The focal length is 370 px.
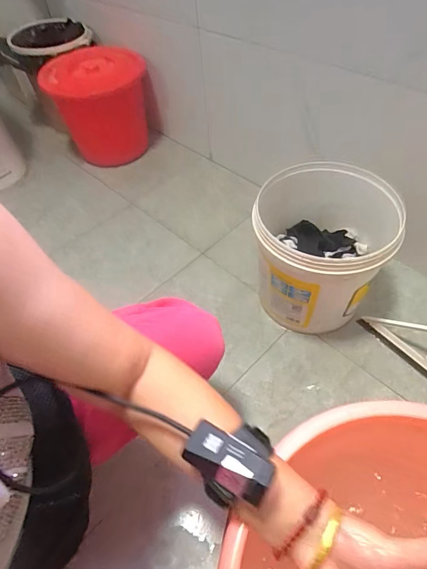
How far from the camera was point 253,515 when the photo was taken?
0.981 feet

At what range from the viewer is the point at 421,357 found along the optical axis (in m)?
0.739

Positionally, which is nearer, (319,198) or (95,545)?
(95,545)

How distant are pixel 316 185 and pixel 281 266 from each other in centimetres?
25.1

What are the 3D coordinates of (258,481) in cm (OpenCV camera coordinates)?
(3.1, 13.7, 26.0)

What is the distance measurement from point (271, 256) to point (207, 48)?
66.3cm

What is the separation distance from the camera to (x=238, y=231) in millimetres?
999

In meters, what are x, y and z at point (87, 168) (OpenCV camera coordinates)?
(-0.410, -0.376, 1.211)

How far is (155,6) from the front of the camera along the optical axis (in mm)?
1025

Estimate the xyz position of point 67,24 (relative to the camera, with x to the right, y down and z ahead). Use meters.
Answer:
(-0.509, -0.905, 1.298)

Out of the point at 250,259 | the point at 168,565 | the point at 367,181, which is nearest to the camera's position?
the point at 168,565

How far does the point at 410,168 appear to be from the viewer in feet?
2.627

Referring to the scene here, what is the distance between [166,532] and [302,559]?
0.397 meters

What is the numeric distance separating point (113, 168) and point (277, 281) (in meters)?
0.764

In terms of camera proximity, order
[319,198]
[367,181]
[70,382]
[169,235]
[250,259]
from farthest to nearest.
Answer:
[169,235] > [250,259] > [319,198] > [367,181] > [70,382]

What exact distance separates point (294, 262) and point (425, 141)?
0.388m

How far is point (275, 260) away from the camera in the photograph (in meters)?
0.646

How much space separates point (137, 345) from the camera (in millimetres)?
338

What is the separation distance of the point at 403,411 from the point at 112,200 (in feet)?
3.187

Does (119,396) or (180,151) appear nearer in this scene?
(119,396)

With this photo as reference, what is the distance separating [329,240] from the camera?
763mm

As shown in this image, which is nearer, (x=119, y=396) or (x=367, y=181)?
(x=119, y=396)

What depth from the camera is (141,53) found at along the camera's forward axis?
3.809 ft
